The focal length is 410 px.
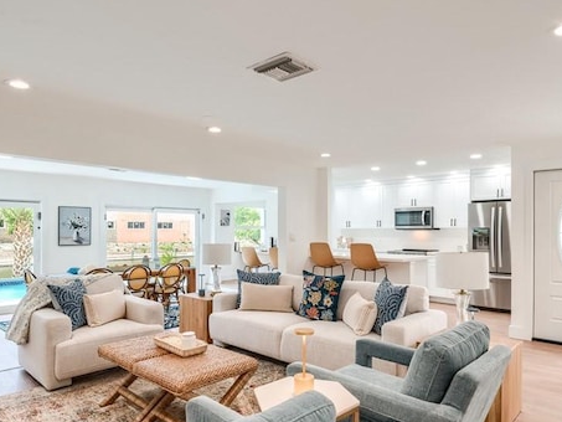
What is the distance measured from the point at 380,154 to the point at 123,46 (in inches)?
156

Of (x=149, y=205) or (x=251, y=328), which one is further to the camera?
(x=149, y=205)

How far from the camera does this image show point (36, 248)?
7.19 metres

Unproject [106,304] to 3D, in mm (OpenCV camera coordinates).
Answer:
(-1737, 933, 3956)

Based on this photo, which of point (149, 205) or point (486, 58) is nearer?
point (486, 58)

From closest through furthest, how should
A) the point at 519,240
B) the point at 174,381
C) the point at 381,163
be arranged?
the point at 174,381
the point at 519,240
the point at 381,163

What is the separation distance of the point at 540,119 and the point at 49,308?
4927 mm

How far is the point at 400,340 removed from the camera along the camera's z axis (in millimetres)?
3097

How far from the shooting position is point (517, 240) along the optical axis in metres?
5.10

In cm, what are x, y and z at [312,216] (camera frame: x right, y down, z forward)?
(51, 10, 675)

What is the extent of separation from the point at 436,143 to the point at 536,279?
207 centimetres

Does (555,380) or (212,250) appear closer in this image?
(555,380)

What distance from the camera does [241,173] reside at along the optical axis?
5637 millimetres

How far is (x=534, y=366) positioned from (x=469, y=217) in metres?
3.31

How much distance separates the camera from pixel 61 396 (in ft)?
10.4

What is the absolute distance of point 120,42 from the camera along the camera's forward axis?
2306 millimetres

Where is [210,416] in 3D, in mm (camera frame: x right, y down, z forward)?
(-268, 777, 1490)

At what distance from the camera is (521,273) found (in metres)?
5.05

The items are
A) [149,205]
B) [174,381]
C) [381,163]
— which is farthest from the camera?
[149,205]

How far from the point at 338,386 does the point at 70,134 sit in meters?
3.46

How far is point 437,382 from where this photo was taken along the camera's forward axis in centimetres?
174

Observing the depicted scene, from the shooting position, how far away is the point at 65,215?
757 centimetres

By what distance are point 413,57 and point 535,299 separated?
3.92 m
